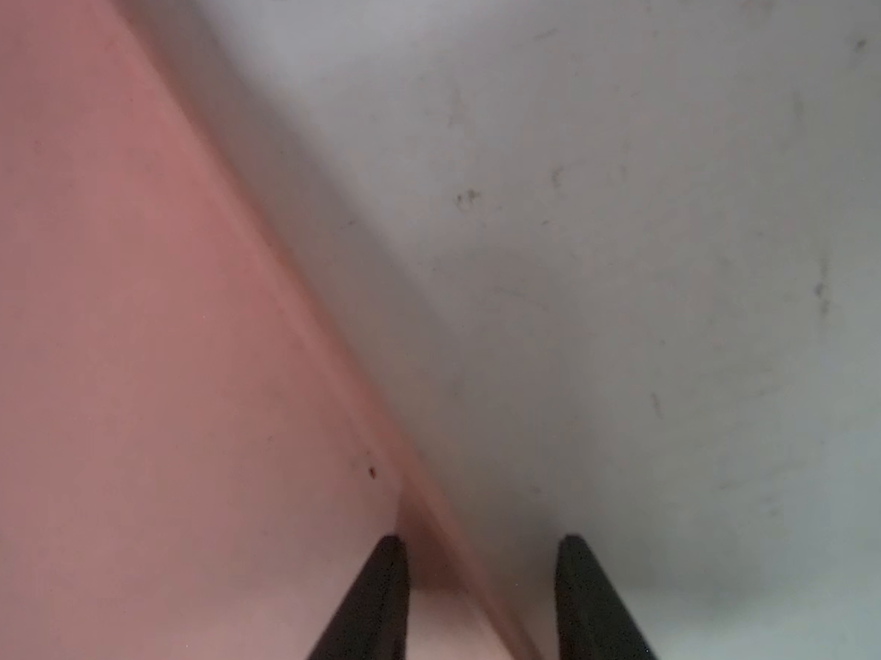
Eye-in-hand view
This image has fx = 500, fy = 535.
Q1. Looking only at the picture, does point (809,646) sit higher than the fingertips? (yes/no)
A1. No

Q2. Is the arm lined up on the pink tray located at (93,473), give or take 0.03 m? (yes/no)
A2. No

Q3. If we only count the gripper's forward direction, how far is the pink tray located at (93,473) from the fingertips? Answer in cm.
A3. 0.6

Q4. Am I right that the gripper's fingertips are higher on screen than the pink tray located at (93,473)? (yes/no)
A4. No

